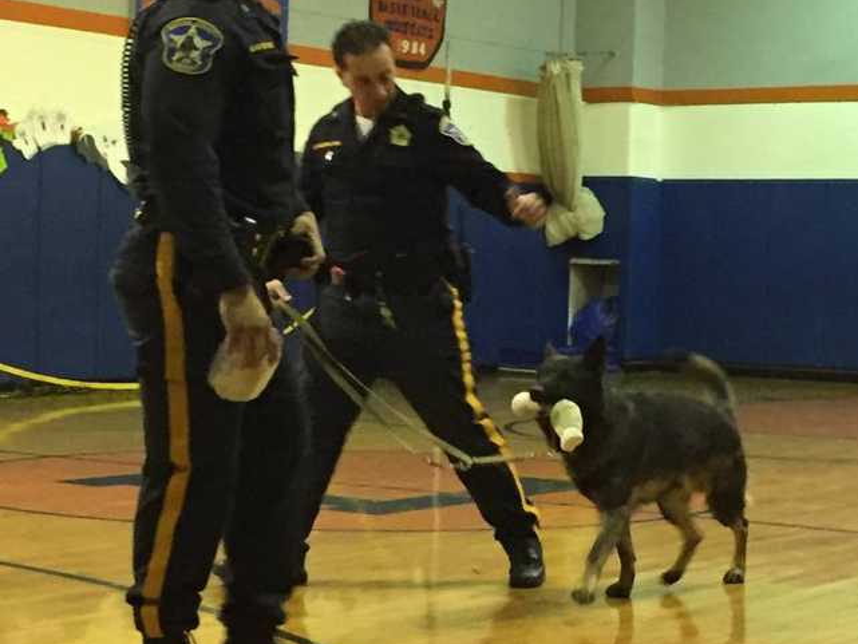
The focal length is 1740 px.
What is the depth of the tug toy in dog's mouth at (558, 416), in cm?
519.5
